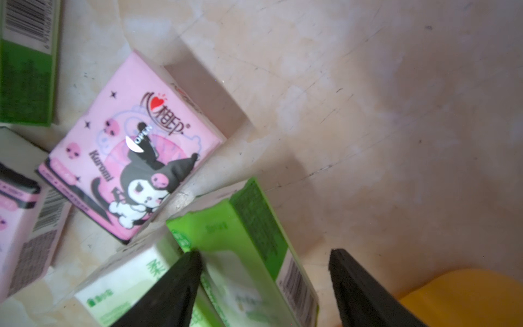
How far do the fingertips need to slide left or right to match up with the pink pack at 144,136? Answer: 55 millimetres to the left.
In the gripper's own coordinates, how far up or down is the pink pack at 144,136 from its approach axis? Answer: 59 millimetres up.
